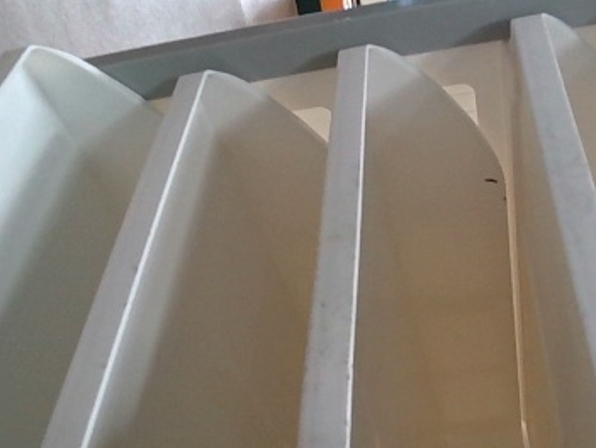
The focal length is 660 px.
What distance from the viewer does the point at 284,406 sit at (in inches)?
11.40

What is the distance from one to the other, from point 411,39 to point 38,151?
0.155 meters

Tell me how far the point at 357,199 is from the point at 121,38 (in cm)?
25.4

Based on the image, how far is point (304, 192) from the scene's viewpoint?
0.297 m

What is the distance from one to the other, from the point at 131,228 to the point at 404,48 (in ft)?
0.426

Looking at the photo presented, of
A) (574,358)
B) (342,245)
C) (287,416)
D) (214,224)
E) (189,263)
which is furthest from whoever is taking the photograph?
(287,416)

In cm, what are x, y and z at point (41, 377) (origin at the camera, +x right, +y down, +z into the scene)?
(-9.5, 5.8, 25.1)

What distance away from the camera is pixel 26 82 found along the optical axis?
275 millimetres

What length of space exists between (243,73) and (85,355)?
0.145 metres

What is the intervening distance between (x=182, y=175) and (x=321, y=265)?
0.253ft

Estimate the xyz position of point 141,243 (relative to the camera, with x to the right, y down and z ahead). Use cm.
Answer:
(-4.9, 0.7, 21.4)

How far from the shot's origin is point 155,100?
298 millimetres

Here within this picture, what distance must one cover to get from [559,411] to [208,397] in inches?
4.70

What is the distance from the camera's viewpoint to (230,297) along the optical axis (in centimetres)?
26.1

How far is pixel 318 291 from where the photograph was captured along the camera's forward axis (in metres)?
0.185

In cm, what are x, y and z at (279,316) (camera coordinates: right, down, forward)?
(-0.8, 4.3, 30.4)

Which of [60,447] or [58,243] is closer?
[60,447]

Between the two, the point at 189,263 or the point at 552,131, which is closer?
the point at 552,131

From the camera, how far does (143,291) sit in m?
0.205

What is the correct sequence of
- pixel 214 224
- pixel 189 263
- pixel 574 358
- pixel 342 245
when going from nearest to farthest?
pixel 574 358, pixel 342 245, pixel 189 263, pixel 214 224

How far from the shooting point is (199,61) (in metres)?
0.285

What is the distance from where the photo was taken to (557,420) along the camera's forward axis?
0.171m

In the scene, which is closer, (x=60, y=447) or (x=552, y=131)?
(x=60, y=447)
